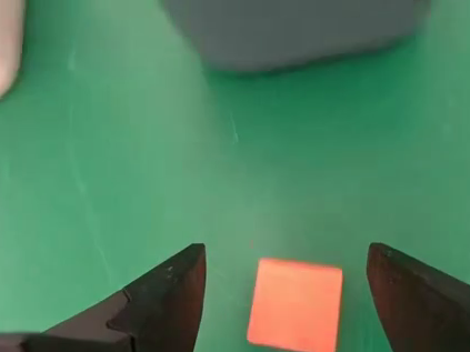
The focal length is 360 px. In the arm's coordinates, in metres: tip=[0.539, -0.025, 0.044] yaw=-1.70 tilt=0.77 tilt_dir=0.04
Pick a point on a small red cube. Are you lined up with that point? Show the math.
Small red cube: pixel (295, 307)
Where the gripper would land, going straight down: (293, 276)
Offset right in the picture ~ -0.001 m
Offset up in the picture ~ -0.010 m
Picture right, in the arm's axes = (cos(yaw), sin(yaw)) = (cos(-1.70), sin(-1.70)) = (-0.129, -0.992)
Picture up, in the arm's axes = (-sin(yaw), cos(yaw)) = (0.992, -0.129)
Move = offset right * picture right + offset up * picture up = -0.001 * (-0.129, -0.992) + (-0.010) * (0.992, -0.129) = (-0.010, 0.002) m
Goal = tip + move = (0.539, -0.025) + (-0.010, 0.002) = (0.529, -0.023) m
Distance to move = sqrt((-0.010)**2 + 0.002**2) = 0.010 m
Lined up (within 0.02 m)? 0.010 < 0.02, so yes
